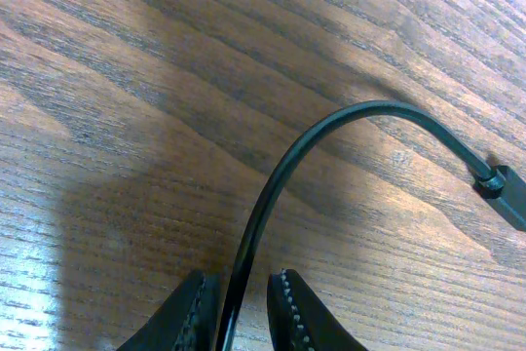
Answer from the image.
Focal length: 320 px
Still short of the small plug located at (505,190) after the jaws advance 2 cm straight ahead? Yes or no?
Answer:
Yes.
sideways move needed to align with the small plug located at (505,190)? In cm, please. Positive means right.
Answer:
10.3
